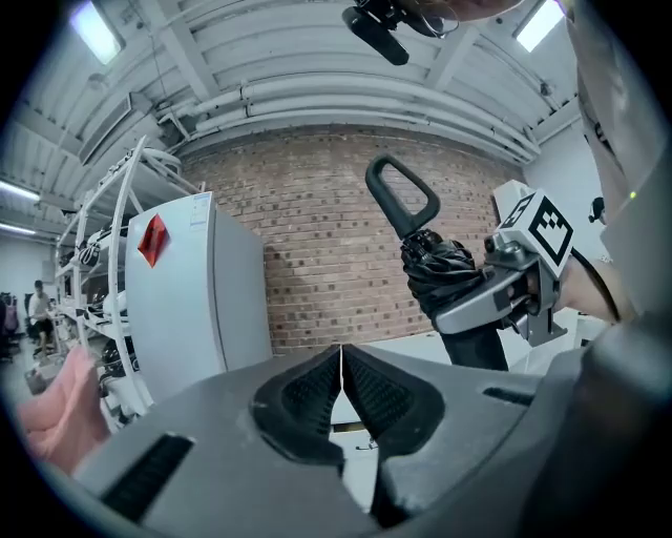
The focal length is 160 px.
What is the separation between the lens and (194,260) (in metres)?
0.40

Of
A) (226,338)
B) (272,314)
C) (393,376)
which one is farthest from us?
(272,314)

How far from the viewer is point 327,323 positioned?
39.87 inches

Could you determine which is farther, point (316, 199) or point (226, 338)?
point (316, 199)

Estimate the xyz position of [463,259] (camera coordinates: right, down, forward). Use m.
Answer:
(0.136, -0.009, 0.143)

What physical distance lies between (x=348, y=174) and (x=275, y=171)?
54.5 centimetres

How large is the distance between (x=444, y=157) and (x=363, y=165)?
861 millimetres

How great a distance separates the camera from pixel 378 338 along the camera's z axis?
1027 mm

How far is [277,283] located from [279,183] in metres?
0.72

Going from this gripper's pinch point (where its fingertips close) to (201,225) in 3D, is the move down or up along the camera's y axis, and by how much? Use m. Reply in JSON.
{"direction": "up", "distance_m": 0.190}

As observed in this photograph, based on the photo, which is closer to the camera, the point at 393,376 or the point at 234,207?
the point at 393,376

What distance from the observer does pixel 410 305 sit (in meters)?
1.05

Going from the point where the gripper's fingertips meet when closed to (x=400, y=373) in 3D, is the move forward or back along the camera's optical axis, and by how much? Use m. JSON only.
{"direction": "back", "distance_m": 0.045}

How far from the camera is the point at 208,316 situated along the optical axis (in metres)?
0.40

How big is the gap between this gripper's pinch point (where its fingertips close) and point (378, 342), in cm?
105.6

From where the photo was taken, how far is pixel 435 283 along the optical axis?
15.0 centimetres

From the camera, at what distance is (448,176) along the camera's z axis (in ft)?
3.74

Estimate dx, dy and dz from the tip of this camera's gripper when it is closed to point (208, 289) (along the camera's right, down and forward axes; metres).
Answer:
(-0.410, 0.015, 0.307)

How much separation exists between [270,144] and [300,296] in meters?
1.25

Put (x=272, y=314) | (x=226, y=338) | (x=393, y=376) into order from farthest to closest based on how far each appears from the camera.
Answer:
(x=272, y=314) > (x=226, y=338) > (x=393, y=376)

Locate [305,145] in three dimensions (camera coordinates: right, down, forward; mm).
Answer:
(-253, -977, 1071)

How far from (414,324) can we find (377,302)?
0.34 metres

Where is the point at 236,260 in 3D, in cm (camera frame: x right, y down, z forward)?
(-43.2, -3.3, 62.0)

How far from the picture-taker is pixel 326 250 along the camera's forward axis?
1.04 metres

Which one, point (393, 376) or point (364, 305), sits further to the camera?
point (364, 305)

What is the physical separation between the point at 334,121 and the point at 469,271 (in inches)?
62.82

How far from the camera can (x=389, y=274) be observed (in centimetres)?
105.6
